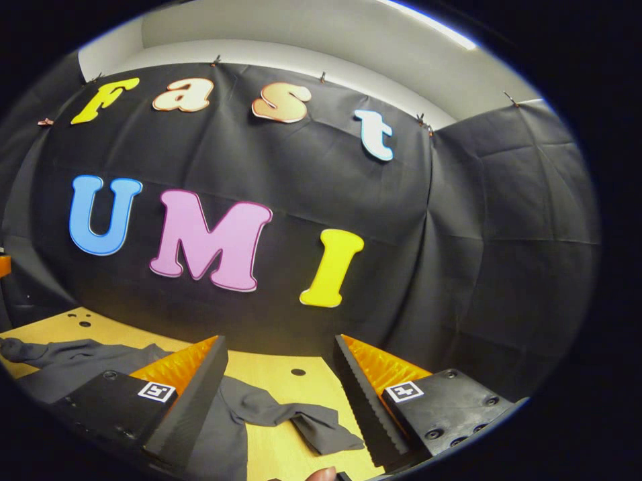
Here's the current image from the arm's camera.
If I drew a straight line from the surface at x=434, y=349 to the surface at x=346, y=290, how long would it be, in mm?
about 435 mm

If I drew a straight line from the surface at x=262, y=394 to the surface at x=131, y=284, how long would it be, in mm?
about 589 mm

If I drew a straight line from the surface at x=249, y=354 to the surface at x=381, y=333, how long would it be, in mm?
about 545 mm

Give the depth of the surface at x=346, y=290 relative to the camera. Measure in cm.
about 76 cm

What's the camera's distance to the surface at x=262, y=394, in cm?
about 43 cm

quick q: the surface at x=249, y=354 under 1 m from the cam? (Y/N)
Y

